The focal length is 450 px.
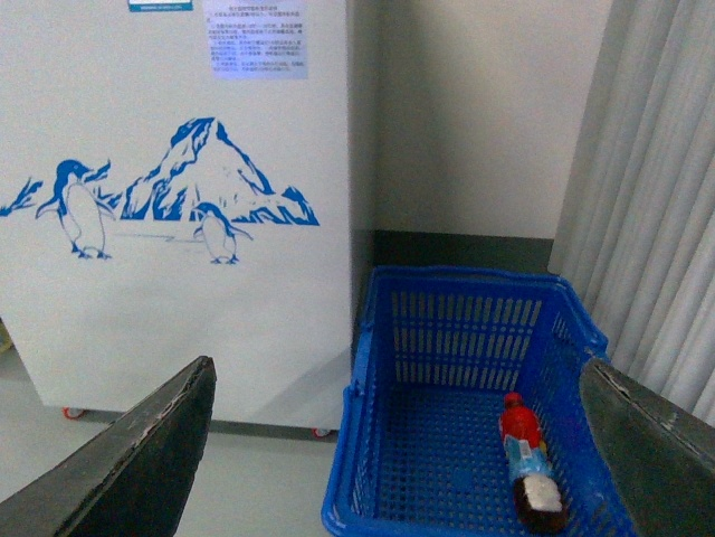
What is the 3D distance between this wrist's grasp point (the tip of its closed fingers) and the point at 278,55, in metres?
0.43

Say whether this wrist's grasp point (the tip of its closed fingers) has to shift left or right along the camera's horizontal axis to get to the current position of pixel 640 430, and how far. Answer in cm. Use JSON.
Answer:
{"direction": "right", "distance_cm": 4.4}

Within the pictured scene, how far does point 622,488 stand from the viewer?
87mm

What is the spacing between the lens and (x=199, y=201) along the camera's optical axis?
1.732 ft

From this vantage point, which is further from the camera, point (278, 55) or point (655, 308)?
point (655, 308)

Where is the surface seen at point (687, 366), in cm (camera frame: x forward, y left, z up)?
(54.2, -40.6, -11.4)

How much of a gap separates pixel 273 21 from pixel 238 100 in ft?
0.28

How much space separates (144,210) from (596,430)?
0.55 metres

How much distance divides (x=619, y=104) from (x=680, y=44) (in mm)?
139

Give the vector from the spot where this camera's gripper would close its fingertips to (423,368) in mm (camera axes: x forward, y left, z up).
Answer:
(729, -115, -154)

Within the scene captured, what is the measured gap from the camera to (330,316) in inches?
23.68

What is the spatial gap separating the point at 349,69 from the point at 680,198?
432 mm

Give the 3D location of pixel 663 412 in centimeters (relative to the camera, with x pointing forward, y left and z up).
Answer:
(7.9, -5.5, -2.5)

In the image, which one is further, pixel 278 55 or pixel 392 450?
pixel 392 450

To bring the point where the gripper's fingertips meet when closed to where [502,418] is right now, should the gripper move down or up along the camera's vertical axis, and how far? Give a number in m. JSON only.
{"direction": "down", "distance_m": 0.217}

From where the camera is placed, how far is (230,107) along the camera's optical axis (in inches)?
18.59

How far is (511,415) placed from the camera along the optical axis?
2.363 feet

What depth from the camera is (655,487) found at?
79mm

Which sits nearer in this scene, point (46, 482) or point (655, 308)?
point (46, 482)

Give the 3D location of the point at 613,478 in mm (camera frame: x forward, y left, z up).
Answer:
(90, -52, -42)

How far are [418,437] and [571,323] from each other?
1.022 ft

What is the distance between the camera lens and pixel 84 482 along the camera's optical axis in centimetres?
6.4

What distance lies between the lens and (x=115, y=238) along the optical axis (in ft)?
1.83

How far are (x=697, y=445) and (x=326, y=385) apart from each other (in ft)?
2.05

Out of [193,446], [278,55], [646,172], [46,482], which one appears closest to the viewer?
[46,482]

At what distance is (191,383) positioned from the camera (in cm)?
8.8

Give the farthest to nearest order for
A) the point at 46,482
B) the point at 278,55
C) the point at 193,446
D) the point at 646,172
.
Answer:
the point at 646,172
the point at 278,55
the point at 193,446
the point at 46,482
